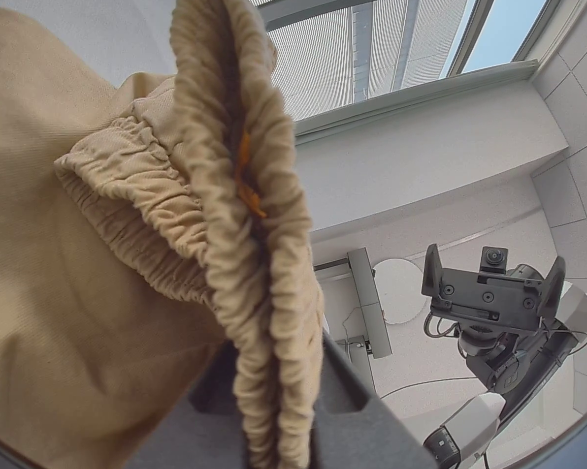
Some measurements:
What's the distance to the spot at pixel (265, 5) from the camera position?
I'd estimate 96.9 centimetres.
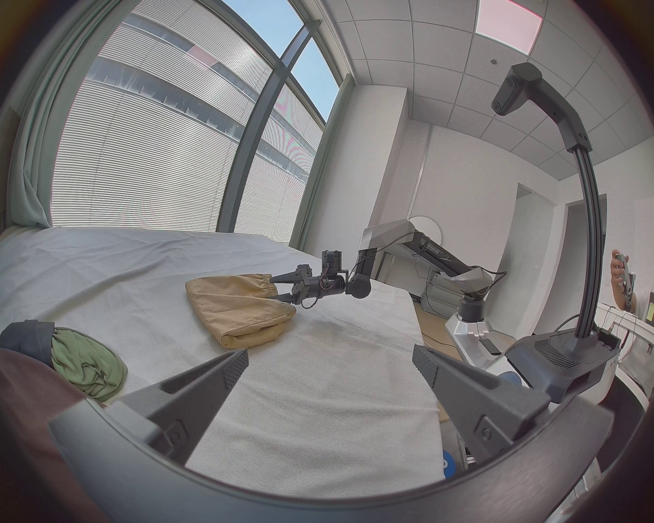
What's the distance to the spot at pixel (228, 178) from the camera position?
I'd estimate 131.1 centimetres.
